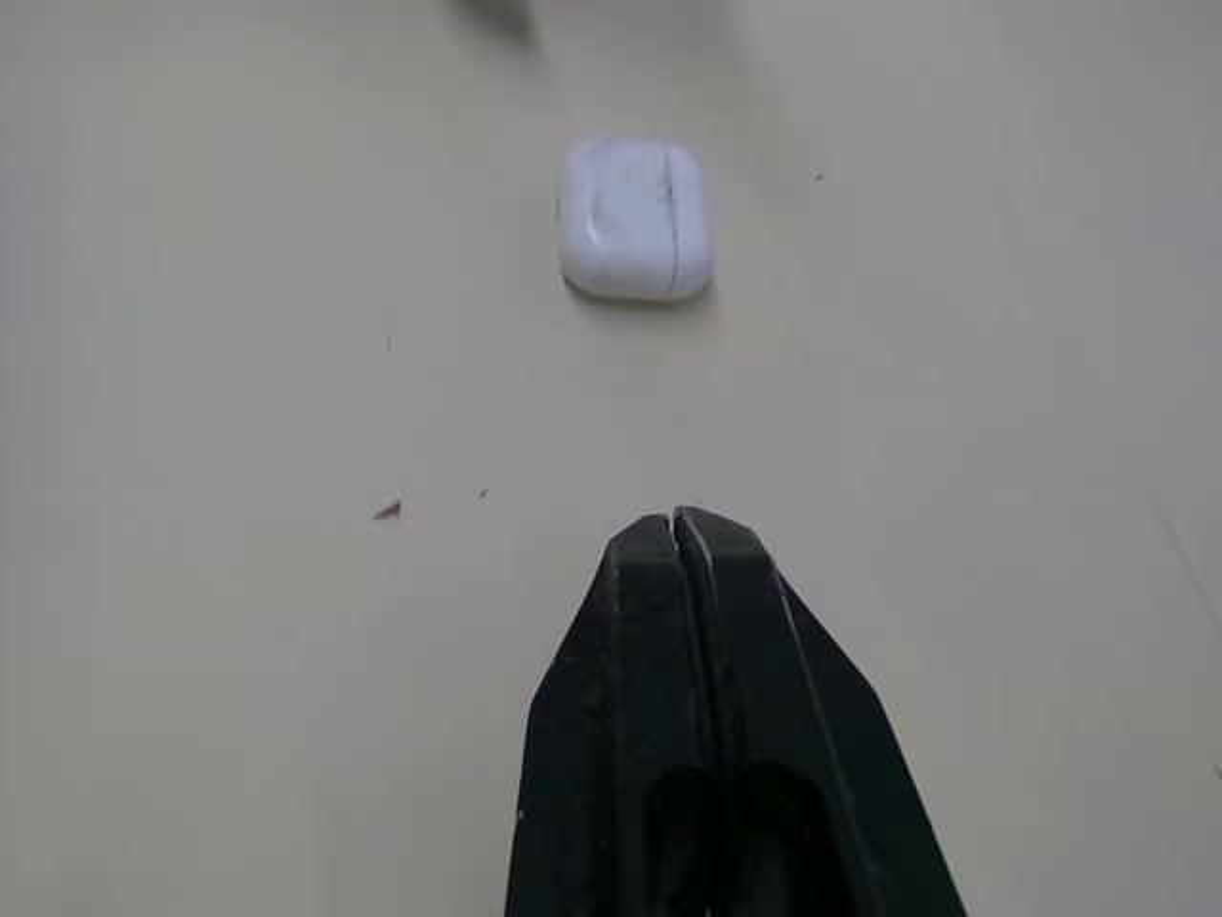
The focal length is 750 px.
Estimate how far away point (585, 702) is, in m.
0.064
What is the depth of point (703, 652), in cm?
6.8
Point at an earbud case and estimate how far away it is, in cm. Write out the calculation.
Location: (638, 214)
Endpoints: (558, 220), (711, 220)
Size in pixels = 711 - 558 = 153 px
Real size ≈ 4.5 cm
Distance = focal length · real size / size in pixels = 750 · 4.5 / 153 = 22.1 cm
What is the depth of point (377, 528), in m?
0.176
